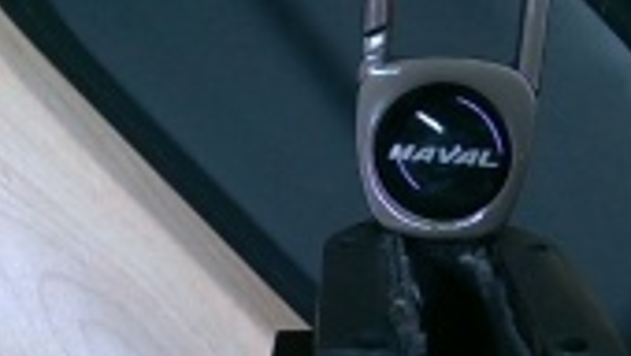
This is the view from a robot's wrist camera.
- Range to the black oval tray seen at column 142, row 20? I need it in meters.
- About 0.285 meters.
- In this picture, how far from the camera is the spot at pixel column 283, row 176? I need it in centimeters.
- About 27.5 centimeters.
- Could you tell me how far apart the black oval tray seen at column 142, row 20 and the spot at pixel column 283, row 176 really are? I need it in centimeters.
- About 7.2 centimeters.
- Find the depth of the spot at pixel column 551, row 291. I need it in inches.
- About 3.4 inches.
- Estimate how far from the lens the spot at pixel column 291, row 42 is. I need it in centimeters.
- About 28.1 centimeters.
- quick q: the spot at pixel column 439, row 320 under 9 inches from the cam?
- Yes.
